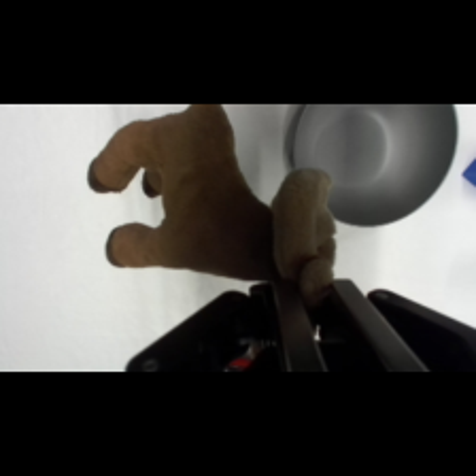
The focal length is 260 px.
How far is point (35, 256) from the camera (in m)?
0.364
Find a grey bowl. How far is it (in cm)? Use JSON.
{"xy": [383, 162], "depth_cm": 33.3}
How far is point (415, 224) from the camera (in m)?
0.357
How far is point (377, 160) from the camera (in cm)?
33.3
